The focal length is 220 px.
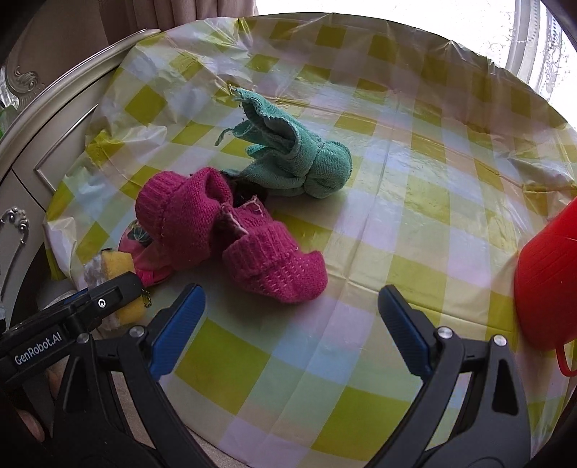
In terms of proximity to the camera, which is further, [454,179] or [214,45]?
[214,45]

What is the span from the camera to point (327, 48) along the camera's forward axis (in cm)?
33.9

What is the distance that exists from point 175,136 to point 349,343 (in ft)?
1.188

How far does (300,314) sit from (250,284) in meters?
0.051

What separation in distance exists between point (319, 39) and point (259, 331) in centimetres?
50.1

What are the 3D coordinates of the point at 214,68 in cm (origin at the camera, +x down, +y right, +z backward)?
(-29.5, -14.7, -32.7)

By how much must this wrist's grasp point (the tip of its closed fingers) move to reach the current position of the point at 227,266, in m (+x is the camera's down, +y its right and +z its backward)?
(-0.011, -0.040, 0.002)

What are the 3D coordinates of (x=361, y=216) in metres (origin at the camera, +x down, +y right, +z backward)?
(-0.007, 0.063, -0.197)

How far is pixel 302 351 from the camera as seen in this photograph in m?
0.135

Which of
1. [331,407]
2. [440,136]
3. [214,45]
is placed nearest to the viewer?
[331,407]

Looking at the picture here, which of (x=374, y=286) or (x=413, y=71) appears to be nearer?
(x=374, y=286)

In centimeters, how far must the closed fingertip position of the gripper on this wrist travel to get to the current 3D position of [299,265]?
1.2

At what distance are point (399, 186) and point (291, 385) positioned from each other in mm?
213

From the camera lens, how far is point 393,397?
0.108m

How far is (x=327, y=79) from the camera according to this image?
1.165 feet

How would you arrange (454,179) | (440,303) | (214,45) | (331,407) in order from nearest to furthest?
(331,407)
(440,303)
(454,179)
(214,45)

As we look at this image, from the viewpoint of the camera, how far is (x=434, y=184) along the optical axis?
219mm

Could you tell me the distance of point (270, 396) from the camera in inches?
4.58

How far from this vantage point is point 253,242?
12.0cm

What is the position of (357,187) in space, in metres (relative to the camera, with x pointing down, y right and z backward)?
(-0.038, 0.067, -0.218)

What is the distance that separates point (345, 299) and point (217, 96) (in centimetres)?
37.9

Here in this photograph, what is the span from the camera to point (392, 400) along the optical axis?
0.349ft

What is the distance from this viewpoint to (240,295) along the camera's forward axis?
160 mm

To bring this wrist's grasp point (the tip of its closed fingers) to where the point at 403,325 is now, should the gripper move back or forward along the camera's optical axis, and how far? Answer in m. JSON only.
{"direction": "back", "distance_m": 0.049}

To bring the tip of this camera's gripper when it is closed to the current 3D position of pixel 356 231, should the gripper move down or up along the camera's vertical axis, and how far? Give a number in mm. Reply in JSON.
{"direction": "up", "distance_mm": 30}

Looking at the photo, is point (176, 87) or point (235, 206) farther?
point (176, 87)

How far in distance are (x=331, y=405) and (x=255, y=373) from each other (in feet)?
0.188
